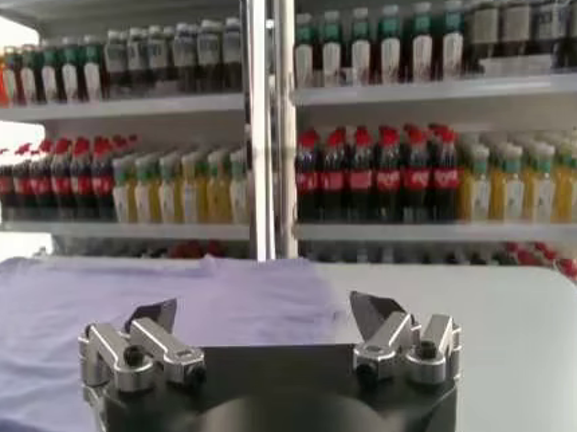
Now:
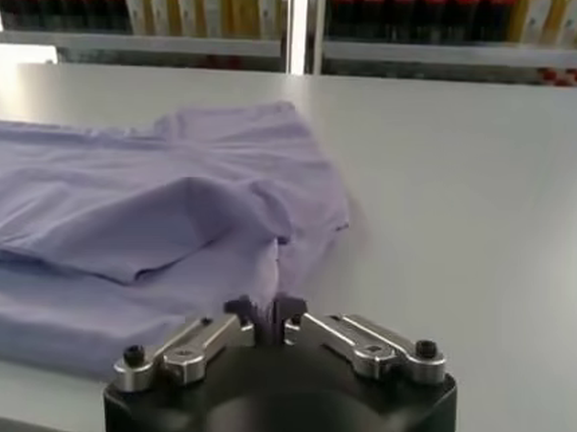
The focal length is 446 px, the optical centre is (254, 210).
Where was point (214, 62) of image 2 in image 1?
[194, 244]
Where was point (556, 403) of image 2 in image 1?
out of view
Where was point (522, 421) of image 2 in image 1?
out of view
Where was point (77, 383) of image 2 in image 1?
out of view
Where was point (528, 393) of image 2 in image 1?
out of view
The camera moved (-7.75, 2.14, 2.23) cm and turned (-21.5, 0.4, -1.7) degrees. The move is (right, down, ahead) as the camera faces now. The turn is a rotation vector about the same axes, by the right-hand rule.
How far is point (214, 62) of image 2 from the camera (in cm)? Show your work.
In image 1: (194, 244)
Lens distortion: small
With the camera's turn undone = (194, 244) rotated by (21.5, -0.4, 1.7) degrees = (190, 70)
Disparity in x = 190 - 214 = -24 px
Pixels from centre = 190 - 254 = -64 px
Depth = (focal length · move right - pixels from centre · move ahead) / disparity = (446 · (-7.75) - (-64) · 2.23) / (-24) = (-3456.5 - (-142.72)) / (-24) = -3313.78 / (-24) = 138.1 cm
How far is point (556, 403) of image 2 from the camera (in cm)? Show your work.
In image 1: out of view, so can't triangulate
Depth ≈ 23.0 cm
